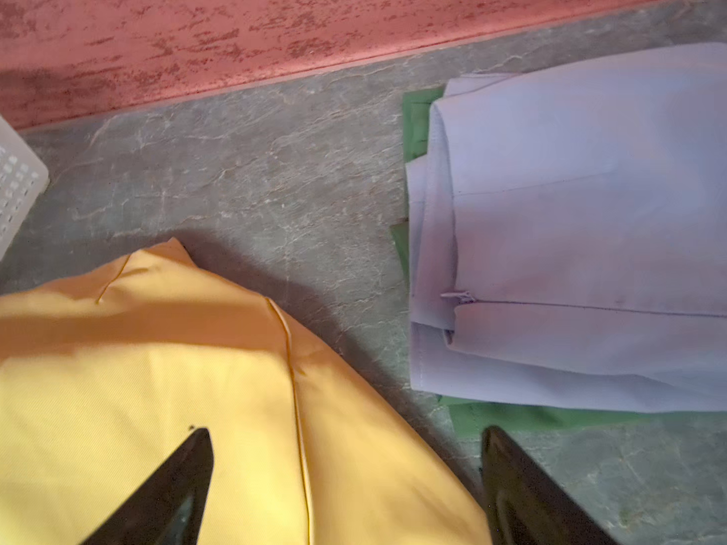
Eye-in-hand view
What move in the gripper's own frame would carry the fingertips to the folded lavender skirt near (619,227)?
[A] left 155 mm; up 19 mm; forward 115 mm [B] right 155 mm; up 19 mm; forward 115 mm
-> [B] right 155 mm; up 19 mm; forward 115 mm
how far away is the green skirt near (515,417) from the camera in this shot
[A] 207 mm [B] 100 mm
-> [A] 207 mm
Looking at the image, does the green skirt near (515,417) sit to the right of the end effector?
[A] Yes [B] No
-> [A] Yes
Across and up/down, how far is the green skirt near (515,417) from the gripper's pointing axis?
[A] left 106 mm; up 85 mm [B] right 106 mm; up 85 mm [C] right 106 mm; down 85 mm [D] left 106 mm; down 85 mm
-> [C] right 106 mm; down 85 mm
